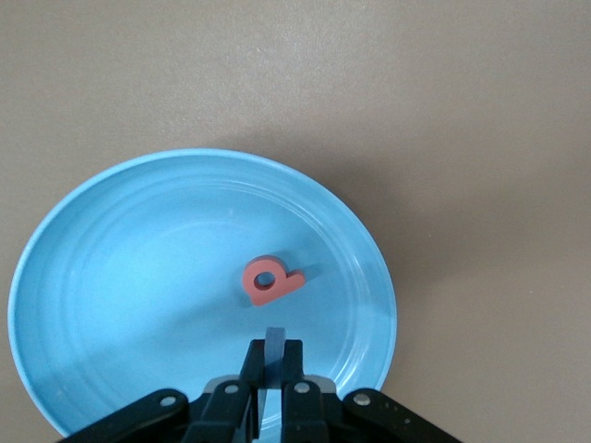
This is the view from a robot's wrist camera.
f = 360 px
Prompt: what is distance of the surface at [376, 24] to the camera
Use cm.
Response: Around 18.1 cm

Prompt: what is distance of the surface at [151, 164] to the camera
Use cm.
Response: Around 17.1 cm

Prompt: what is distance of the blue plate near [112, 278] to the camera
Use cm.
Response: Around 19.5 cm

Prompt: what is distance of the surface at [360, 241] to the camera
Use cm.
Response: Around 18.6 cm

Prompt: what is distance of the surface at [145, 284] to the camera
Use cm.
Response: Around 19.9 cm

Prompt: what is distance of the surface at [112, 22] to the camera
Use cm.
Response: Around 17.1 cm

